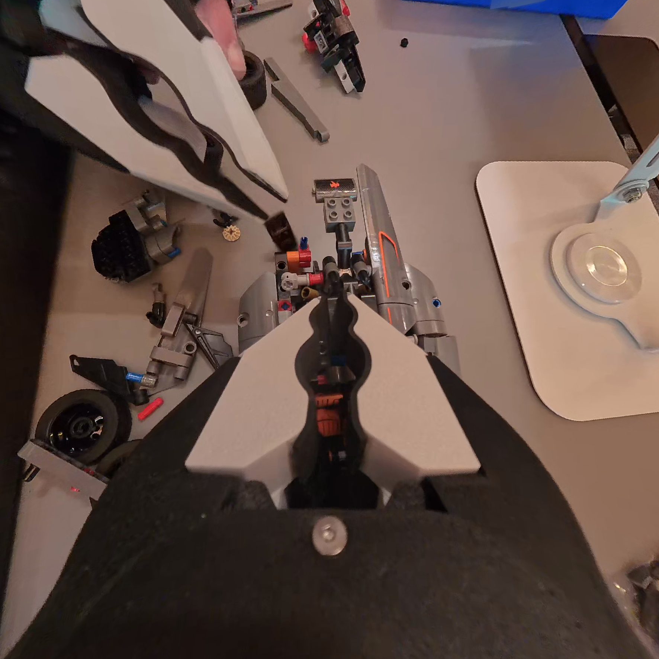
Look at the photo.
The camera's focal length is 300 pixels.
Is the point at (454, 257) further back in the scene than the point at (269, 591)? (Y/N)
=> Y
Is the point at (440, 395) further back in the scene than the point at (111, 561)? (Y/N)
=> Y
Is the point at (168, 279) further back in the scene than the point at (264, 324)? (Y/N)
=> Y
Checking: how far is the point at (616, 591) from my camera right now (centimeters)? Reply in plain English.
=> Looks like 18.2 cm.
